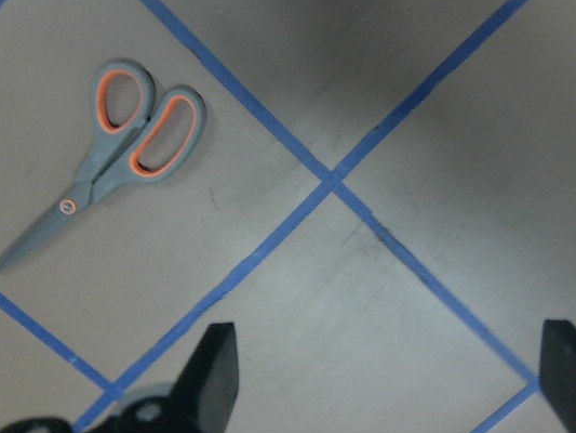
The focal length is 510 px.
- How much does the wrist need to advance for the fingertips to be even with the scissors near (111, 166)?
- The scissors near (111, 166): 20.2 centimeters.
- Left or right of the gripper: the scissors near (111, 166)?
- Left for the scissors near (111, 166).
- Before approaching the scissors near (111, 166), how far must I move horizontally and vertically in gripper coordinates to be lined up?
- The gripper should go 18.6 centimeters to the left and 2.3 centimeters up.
